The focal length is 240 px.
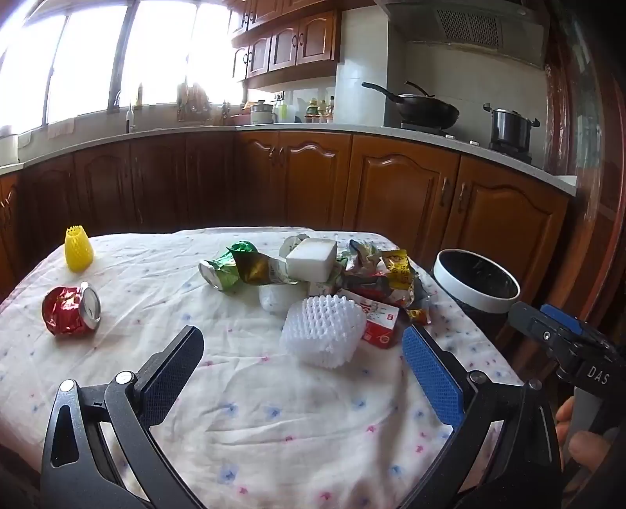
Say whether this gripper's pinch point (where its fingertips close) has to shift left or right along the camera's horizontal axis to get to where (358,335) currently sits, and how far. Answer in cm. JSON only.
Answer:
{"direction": "right", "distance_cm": 5.5}

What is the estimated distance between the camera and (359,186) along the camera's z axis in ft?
3.206

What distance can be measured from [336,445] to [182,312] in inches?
9.49

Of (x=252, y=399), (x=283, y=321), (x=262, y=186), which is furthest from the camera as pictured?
(x=262, y=186)

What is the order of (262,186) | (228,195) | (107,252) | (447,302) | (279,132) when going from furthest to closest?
(228,195), (262,186), (279,132), (107,252), (447,302)

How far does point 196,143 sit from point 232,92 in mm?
1036

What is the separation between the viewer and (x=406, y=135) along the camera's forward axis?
0.747 metres

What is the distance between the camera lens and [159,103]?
1312 millimetres

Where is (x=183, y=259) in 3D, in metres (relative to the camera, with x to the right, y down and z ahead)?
(-0.210, 0.004, 0.399)

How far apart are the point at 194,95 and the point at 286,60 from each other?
2.373 feet

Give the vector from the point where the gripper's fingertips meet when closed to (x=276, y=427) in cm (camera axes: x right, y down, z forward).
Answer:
(-2.0, 10.8, 3.4)

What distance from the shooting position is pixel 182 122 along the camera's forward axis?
1.459m

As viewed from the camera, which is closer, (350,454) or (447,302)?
(350,454)

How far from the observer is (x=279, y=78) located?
5.285ft

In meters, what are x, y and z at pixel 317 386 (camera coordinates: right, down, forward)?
(0.016, 0.123, 0.208)

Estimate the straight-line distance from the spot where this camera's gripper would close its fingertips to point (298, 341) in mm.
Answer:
95

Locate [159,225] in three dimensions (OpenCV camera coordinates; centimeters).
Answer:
(-88.3, -20.1, 131.7)

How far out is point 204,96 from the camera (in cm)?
144.7

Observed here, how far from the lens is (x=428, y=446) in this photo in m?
0.137

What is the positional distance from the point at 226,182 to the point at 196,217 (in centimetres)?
31.3

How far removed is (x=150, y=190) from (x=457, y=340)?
5.008ft

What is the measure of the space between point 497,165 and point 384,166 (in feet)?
1.469

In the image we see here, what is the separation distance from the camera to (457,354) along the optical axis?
0.775 feet

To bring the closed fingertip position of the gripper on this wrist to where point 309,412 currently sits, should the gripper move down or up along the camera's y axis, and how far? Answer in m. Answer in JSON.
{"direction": "down", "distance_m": 0.101}

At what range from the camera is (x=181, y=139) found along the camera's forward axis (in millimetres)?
1201

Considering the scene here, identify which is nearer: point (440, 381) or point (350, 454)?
point (440, 381)

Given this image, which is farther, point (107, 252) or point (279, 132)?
point (279, 132)
